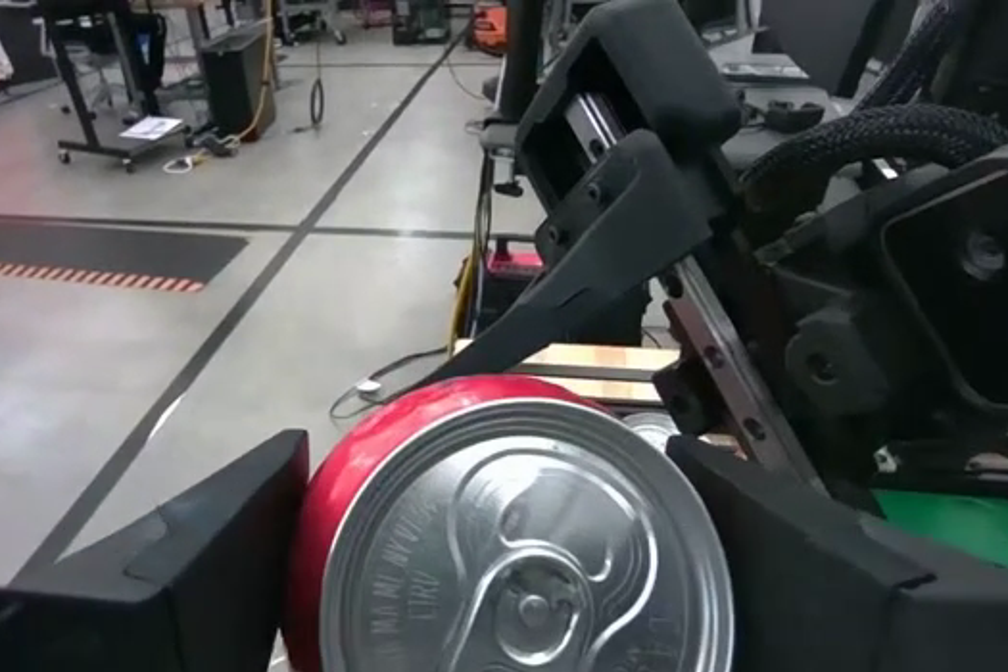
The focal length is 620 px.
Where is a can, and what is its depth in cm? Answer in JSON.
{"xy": [509, 559], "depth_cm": 7.7}
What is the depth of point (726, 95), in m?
0.14
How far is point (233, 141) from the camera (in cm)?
376.7
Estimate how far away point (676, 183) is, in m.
0.13
